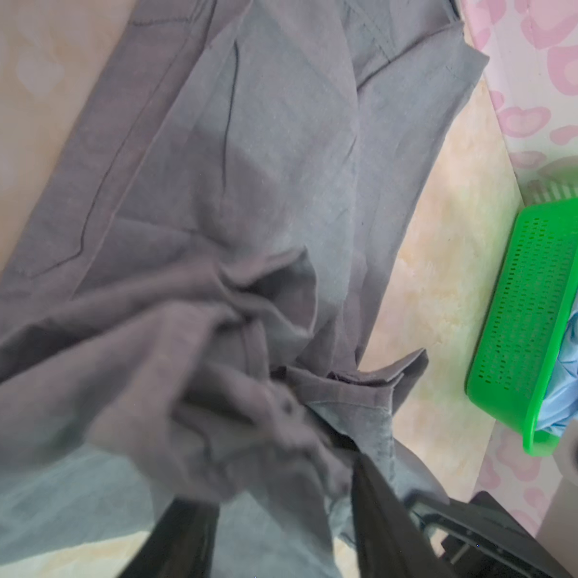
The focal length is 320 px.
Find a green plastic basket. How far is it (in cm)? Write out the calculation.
Position in the image: (554, 227)
Edges: (507, 426), (575, 197)
Apparent span = sqrt((575 - 507)**2 + (426 - 197)**2) = 239 px
True span ~ 31.4 cm
Distance = focal length * true span / apparent span = 320 * 31.4 / 239 = 42.0 cm
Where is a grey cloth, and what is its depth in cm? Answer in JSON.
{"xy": [258, 133], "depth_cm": 15.5}
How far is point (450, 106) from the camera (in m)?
0.302
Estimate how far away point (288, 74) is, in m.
0.155
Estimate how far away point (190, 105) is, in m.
0.146
